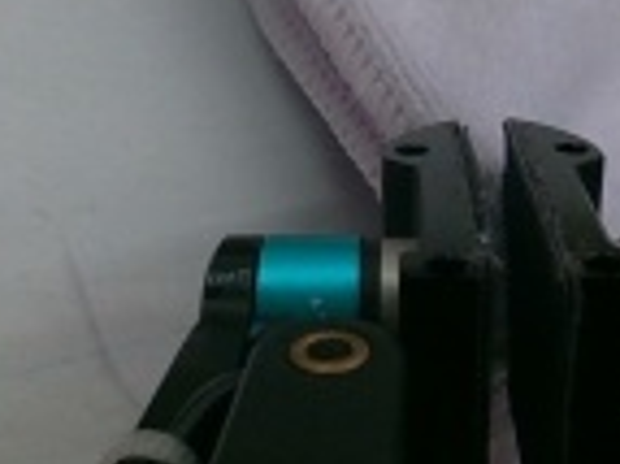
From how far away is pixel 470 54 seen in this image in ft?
0.48

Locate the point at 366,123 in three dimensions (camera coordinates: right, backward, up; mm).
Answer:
(8, -123, 14)

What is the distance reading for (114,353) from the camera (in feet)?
0.39

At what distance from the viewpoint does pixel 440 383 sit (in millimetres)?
81

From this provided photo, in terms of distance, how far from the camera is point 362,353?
0.07 m

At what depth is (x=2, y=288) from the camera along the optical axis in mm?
122

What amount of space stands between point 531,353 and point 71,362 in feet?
0.19

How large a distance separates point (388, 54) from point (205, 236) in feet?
0.12

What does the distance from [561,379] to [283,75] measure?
76mm

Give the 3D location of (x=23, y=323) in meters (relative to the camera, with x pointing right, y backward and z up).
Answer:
(-0.035, -0.120, -0.011)

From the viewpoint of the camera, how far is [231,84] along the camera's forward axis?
14.3 centimetres

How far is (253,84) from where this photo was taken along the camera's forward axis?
0.14 metres

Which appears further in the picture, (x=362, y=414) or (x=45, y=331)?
(x=45, y=331)

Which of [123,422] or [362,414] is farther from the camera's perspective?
[123,422]

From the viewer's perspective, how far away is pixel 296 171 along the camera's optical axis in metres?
0.13

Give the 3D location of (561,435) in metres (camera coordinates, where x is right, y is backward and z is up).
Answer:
(0.022, -0.080, -0.017)

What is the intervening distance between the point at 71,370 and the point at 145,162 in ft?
0.10

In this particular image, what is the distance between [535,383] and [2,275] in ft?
0.23

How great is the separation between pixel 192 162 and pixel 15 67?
0.03 meters

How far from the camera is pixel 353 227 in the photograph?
123 millimetres
